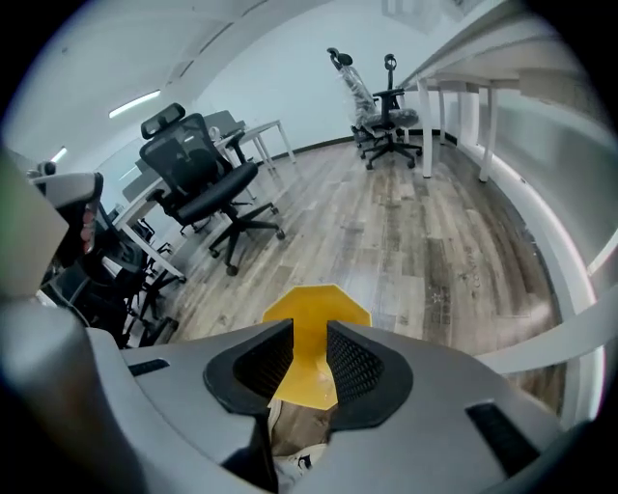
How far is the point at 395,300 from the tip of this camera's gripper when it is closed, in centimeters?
49.4

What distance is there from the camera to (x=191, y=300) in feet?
2.75

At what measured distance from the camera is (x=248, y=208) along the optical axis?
151.6 centimetres

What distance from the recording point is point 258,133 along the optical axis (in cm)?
183.0

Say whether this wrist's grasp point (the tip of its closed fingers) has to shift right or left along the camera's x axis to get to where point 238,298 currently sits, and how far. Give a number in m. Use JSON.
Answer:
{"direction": "left", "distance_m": 0.372}

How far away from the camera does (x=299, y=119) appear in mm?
2180

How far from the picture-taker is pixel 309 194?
1234 mm

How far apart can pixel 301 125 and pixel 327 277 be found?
2993 mm

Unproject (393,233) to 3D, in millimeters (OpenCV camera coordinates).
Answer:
(410, -81, 658)

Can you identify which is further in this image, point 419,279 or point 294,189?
point 294,189

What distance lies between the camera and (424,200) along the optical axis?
2.400 feet

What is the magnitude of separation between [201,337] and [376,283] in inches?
36.39

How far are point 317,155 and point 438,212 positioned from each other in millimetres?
2082

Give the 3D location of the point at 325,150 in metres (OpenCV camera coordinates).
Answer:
(0.276, -1.706, 2.215)

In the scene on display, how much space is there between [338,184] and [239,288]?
3.597 ft

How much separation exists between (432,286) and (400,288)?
0.407ft

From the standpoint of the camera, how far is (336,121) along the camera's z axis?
6.682 feet

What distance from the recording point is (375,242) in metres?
0.67

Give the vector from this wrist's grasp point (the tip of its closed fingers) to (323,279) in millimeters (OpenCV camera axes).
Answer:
(69, 74, 525)

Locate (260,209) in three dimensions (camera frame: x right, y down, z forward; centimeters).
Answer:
(-39.3, -32.3, 110.5)

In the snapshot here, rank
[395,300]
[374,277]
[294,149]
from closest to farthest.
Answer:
[395,300] → [374,277] → [294,149]

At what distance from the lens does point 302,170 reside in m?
1.81

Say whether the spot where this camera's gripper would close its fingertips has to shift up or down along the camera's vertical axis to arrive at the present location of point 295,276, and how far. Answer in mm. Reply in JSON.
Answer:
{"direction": "down", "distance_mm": 72}

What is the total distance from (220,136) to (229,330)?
6.975 feet

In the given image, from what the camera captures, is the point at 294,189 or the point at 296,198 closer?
the point at 296,198

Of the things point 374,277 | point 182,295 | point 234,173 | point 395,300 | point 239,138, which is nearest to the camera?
point 395,300
